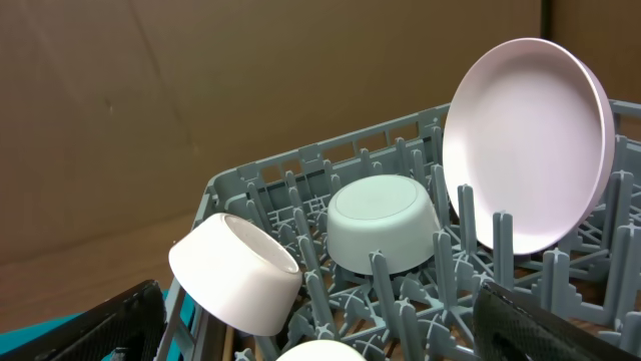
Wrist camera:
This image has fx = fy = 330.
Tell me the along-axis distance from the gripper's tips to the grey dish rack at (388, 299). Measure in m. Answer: About 0.128 metres, forward only.
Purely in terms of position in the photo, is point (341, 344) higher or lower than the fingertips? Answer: In the photo, point (341, 344) appears lower than the fingertips.
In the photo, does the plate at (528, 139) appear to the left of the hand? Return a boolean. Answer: false
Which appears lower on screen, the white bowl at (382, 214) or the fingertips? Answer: In the image, the fingertips appear lower than the white bowl at (382, 214).
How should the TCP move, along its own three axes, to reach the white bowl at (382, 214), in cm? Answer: You'd move 5.5 centimetres to the right, 7.5 centimetres down and 17.6 centimetres forward.
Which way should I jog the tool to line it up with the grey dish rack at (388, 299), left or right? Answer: That's right.
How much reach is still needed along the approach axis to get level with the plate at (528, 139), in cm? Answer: I'd say 20.8 centimetres.
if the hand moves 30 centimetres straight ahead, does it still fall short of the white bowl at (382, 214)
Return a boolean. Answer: false
